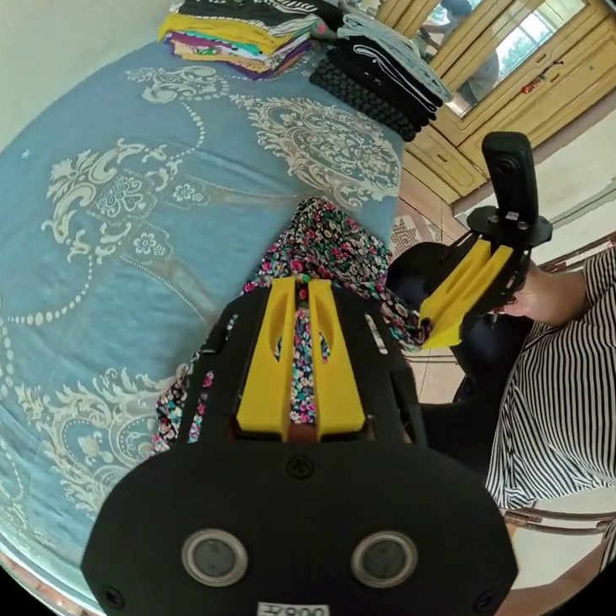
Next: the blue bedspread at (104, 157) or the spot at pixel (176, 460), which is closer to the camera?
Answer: the spot at pixel (176, 460)
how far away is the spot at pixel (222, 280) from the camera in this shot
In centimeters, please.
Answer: 40.8 centimeters
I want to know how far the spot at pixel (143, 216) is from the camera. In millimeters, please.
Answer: 371 millimeters
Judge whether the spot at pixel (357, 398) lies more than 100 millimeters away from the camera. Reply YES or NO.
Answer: NO
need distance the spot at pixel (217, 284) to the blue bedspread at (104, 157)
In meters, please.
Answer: 0.431 meters
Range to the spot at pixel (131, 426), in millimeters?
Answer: 303 millimeters
